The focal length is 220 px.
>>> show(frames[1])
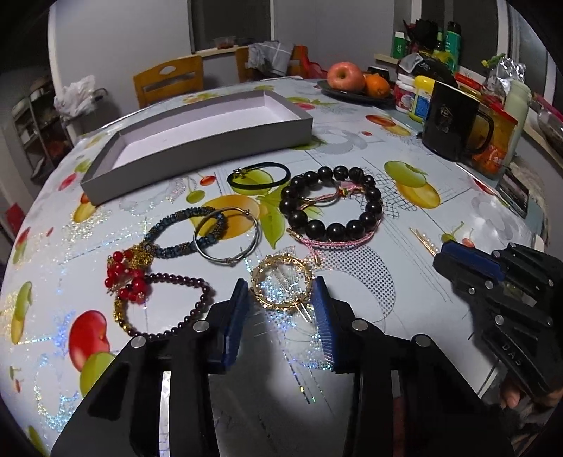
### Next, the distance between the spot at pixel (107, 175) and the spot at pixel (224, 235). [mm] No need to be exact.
163

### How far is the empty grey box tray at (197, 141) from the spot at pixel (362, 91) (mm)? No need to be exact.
427

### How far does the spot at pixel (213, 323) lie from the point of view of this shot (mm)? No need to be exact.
81

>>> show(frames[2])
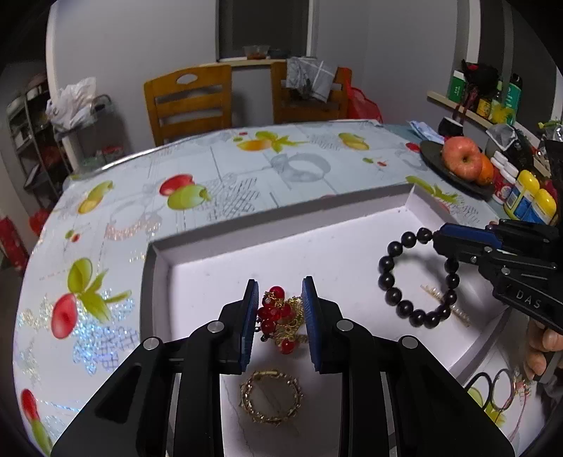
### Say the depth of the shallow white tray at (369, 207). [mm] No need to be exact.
226

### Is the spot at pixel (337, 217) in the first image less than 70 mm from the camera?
no

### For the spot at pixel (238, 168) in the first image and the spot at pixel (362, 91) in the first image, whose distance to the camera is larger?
spot at pixel (362, 91) in the first image

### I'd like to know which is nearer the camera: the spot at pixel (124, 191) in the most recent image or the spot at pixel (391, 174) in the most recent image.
spot at pixel (124, 191) in the most recent image

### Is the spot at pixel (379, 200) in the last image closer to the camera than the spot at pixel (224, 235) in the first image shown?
no

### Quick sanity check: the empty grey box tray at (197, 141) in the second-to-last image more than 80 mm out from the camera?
yes

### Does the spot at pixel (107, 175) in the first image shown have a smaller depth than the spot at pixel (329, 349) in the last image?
no

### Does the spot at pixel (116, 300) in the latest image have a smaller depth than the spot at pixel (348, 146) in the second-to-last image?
yes

